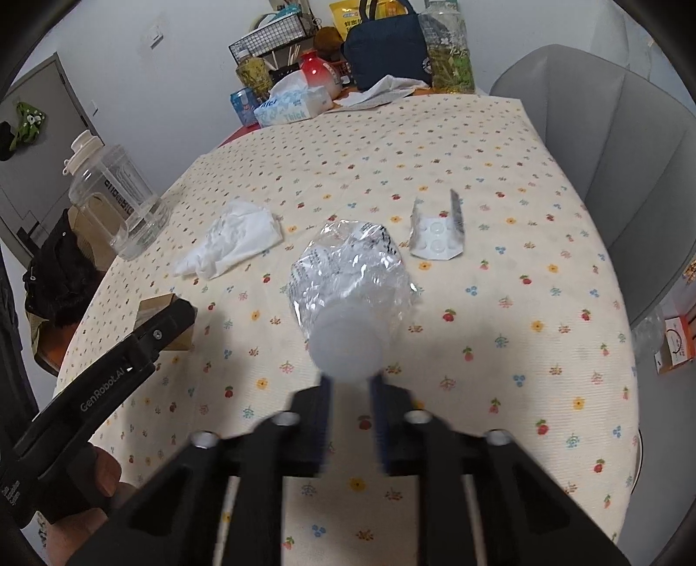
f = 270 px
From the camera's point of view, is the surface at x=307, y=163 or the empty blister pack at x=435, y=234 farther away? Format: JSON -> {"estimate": "surface at x=307, y=163"}
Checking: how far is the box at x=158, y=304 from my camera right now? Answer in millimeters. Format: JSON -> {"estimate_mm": 145}
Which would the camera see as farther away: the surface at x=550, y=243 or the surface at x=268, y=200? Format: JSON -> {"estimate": "surface at x=268, y=200"}
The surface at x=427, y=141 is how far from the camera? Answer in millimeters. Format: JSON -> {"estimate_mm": 264}
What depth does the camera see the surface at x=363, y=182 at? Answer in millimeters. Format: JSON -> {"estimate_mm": 239}
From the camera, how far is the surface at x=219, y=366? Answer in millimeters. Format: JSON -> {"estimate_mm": 164}
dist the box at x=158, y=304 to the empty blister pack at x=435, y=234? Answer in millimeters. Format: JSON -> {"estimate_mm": 195}
